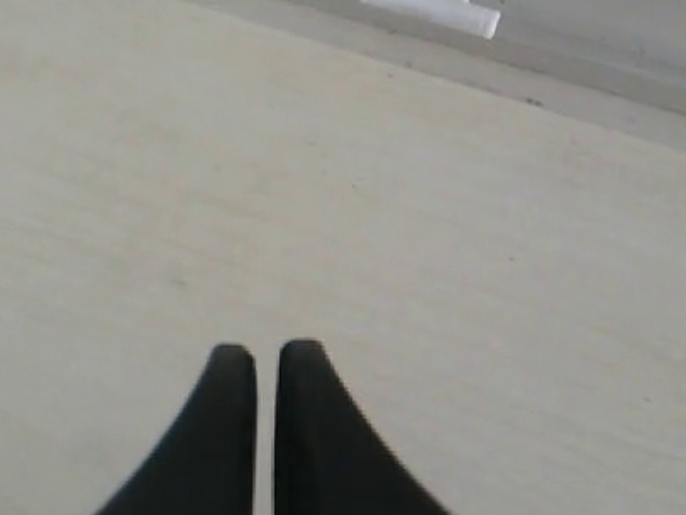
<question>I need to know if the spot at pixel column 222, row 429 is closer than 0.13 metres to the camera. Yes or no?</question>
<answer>yes</answer>
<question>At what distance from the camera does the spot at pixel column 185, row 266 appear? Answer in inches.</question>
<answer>approx. 8.1 inches</answer>
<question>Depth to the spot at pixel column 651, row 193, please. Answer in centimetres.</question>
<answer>approx. 20.6 centimetres</answer>
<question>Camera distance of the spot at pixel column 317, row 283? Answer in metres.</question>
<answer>approx. 0.203 metres</answer>
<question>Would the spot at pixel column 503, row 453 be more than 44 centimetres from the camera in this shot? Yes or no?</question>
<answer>no</answer>
